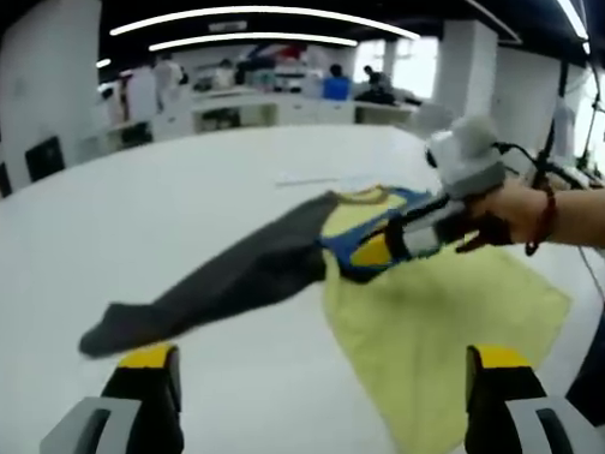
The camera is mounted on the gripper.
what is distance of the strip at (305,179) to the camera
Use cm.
54.6 cm
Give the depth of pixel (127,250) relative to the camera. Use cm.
33.3 cm
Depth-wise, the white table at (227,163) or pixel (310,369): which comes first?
pixel (310,369)
